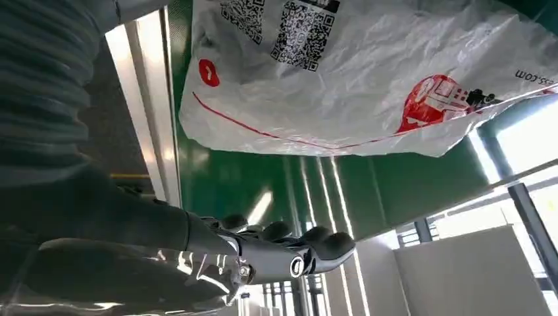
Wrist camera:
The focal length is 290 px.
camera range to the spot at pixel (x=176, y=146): 33.5 cm
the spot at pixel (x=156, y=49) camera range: 21.5 cm
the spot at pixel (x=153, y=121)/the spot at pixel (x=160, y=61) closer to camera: the spot at pixel (x=160, y=61)
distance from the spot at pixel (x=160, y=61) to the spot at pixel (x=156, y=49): 1.1 cm
